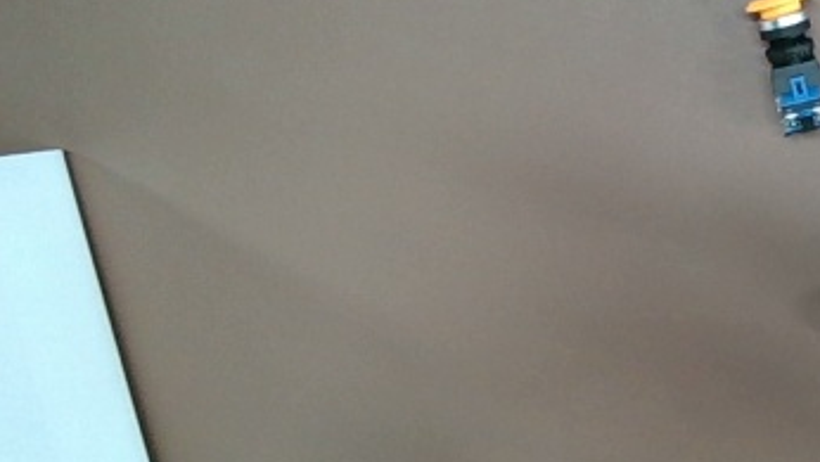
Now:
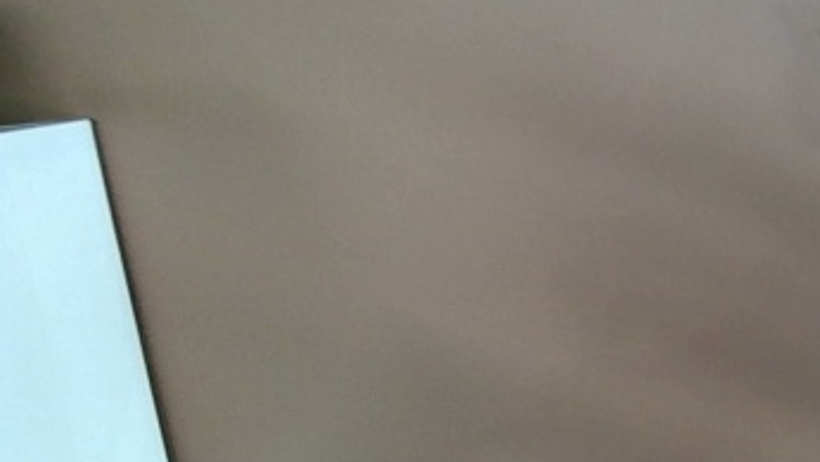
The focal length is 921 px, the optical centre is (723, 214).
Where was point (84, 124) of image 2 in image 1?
[56, 153]
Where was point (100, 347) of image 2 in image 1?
[82, 363]
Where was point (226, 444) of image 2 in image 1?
[208, 453]
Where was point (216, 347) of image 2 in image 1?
[194, 358]
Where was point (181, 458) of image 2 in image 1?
out of view
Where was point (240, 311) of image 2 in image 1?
[214, 322]
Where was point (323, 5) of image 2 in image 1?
[276, 25]
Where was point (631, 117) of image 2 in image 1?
[569, 107]
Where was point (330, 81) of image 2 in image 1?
[287, 95]
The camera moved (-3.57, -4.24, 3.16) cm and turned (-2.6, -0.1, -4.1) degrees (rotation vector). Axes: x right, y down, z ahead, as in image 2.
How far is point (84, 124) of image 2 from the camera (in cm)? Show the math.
Same point in image 1: (56, 153)
Lens distortion: too large to triangulate
Depth by eye ≈ 55.6 cm
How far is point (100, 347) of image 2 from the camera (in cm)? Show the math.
Same point in image 1: (82, 363)
Lens distortion: too large to triangulate
Depth by eye ≈ 55.8 cm
